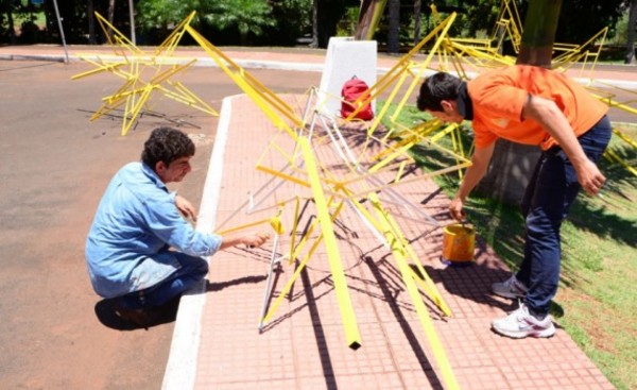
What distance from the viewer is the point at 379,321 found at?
3.38 metres

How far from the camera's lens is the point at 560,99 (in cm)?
292

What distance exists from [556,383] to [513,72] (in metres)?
1.63

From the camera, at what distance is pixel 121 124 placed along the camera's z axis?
8.52 m

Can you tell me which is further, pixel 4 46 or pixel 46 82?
pixel 4 46

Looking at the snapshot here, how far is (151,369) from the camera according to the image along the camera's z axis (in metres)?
3.11

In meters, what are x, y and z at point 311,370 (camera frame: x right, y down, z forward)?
(-0.04, 0.92, 2.93)

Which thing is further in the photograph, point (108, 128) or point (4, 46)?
point (4, 46)

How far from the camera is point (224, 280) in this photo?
3.82 metres

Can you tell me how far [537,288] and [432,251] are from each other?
4.19ft

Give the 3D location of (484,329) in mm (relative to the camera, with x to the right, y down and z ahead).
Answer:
(989, 803, 3307)

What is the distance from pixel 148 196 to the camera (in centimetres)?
318

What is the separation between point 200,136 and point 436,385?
583 centimetres

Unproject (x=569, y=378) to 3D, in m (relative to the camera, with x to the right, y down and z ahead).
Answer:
(1.31, 0.96, 2.90)

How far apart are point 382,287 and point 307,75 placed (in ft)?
37.4

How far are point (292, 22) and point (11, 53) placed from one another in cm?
1269

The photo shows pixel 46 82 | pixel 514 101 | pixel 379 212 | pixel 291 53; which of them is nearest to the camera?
pixel 514 101

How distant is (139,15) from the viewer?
23031mm

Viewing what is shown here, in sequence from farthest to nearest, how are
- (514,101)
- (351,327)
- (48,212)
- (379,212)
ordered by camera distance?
(48,212), (379,212), (514,101), (351,327)

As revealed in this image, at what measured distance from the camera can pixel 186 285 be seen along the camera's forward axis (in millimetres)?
3586

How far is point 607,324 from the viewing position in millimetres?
3629

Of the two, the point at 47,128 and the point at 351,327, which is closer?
the point at 351,327

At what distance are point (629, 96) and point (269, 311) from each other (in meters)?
12.7
